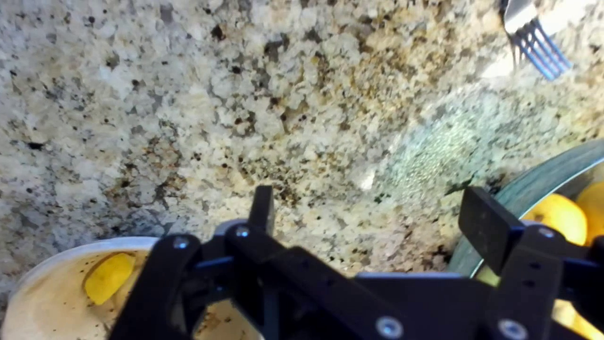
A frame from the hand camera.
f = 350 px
What is the direct line distance between the tabletop at (189, 103) and point (452, 132)? A rough figure will do. Spell it out.
Two hundred twenty-five millimetres.
Say whether the tabletop at (189, 103) is located less than 100 millimetres from the camera that shot this. Return a boolean.
False
Which is closer to where the photo was taken from, point (408, 149) or point (124, 37)?
Point (124, 37).
Compute the depth of the white bowl at (45, 302) in camera coordinates. A rough figure will do. Spell it out.
Two hundred eighty-two millimetres.
Tell me the distance from the camera to point (7, 157). A rough figure will do. Spell it out.
Two hundred seventy-three millimetres.
Any idea how far the white bowl at (45, 302) is from point (305, 42)? A rough figure will do. Spell it out.
Two hundred ninety-five millimetres.
Estimate the camera's range to point (305, 42). A rough figure will do. Spell it out.
Two hundred sixty-three millimetres.
